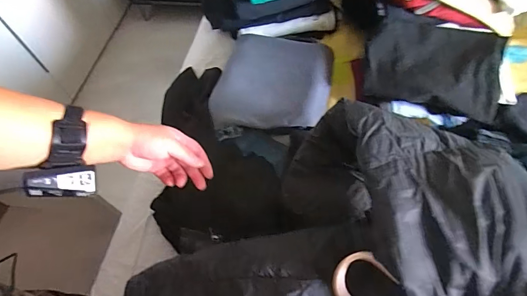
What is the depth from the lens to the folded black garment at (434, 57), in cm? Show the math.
Opposite edges: (365, 51), (499, 75)
Actual size parallel to the image plane ≈ 25.5 cm
Size in the image = √((499 - 365)² + (75 - 51)²) = 136 px
Focal length ≈ 340 px
Depth = focal length · actual size / size in the image = 340 · 25.5 / 136 = 63.8 cm
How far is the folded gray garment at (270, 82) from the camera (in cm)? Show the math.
Opposite edges: (212, 91), (330, 91)
Actual size parallel to the image plane ≈ 23.7 cm
Size in the image = 330 - 212 = 118 px
Depth = focal length · actual size / size in the image = 340 · 23.7 / 118 = 68.3 cm
